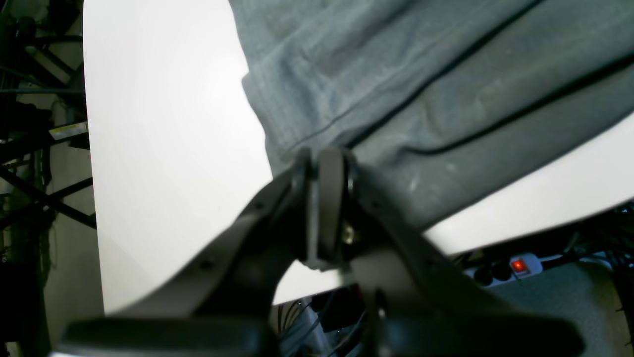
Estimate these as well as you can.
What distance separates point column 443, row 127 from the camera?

11.2 centimetres

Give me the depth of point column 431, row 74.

11.7 centimetres

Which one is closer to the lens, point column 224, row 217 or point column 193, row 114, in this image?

Point column 224, row 217

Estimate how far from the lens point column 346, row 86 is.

13.3 centimetres

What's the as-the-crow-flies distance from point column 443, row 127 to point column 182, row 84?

19.6 centimetres

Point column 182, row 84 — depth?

21.1 centimetres

